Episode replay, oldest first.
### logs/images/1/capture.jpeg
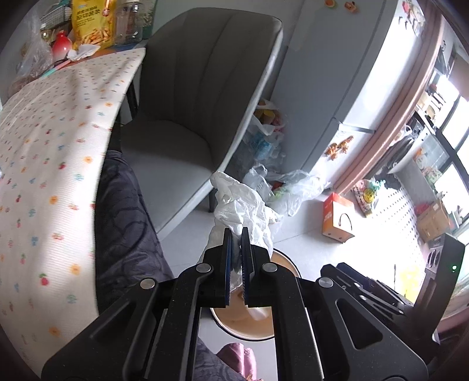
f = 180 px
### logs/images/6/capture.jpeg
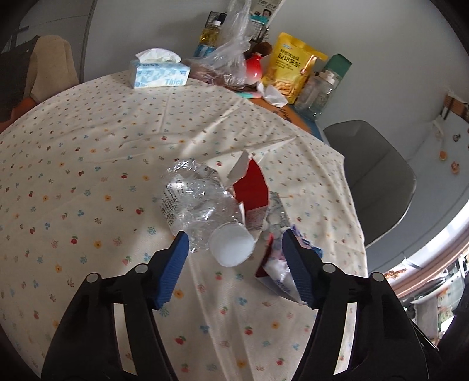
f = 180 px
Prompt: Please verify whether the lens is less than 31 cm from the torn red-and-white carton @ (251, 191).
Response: Yes

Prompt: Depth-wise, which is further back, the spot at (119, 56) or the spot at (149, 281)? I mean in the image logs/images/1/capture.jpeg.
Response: The more distant is the spot at (119, 56).

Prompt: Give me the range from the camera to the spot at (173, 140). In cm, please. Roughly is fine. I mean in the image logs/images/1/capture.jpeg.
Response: Maybe 55 cm.

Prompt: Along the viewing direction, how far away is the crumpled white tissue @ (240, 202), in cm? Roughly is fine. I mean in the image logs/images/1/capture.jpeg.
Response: 14 cm, roughly.

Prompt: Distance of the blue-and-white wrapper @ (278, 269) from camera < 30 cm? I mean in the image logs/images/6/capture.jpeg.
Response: Yes

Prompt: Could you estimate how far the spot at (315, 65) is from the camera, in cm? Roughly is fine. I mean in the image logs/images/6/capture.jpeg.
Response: About 66 cm.

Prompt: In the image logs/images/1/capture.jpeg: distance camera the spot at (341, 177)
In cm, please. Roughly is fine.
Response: Somewhere near 108 cm.

